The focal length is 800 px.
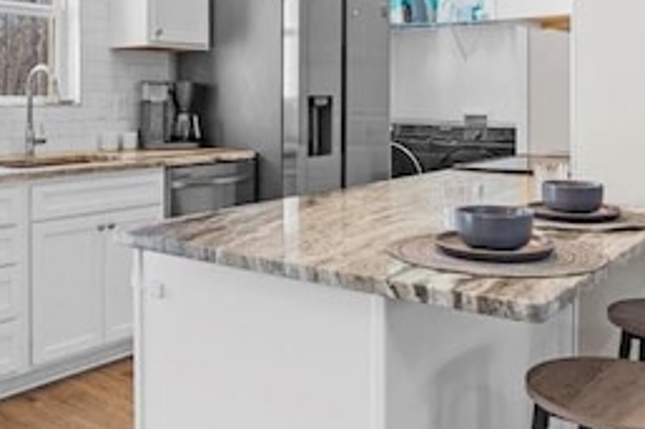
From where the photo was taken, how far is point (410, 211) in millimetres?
2096

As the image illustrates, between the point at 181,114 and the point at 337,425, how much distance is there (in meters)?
3.16

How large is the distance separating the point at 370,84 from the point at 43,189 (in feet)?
6.94

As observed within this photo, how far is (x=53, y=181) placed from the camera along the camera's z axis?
3.20 meters

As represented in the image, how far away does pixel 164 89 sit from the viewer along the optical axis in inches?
174

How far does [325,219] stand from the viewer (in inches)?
76.3

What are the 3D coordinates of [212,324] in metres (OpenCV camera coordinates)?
(-0.23, 0.22, 1.63)

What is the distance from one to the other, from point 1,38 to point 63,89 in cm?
42

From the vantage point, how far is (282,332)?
1533 millimetres

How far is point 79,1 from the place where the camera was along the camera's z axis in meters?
3.96

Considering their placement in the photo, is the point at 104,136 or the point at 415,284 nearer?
the point at 415,284

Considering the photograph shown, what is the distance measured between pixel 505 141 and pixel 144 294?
3.39 m

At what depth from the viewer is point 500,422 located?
74.0 inches

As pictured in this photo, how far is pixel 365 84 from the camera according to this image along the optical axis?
15.0 ft

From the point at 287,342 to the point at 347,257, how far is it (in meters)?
0.20

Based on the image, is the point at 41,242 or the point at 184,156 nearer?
the point at 41,242

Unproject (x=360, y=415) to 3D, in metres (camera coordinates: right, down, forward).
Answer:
(0.06, 0.34, 1.46)

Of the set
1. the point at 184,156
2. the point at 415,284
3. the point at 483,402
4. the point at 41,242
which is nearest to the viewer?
the point at 415,284

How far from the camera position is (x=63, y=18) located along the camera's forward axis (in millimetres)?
3983

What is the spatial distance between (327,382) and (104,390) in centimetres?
210

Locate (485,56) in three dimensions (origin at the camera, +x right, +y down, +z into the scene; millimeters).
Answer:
(952, -950, 4803)

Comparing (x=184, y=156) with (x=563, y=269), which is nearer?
(x=563, y=269)

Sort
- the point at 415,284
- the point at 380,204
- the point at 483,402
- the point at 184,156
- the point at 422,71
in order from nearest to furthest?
1. the point at 415,284
2. the point at 483,402
3. the point at 380,204
4. the point at 184,156
5. the point at 422,71
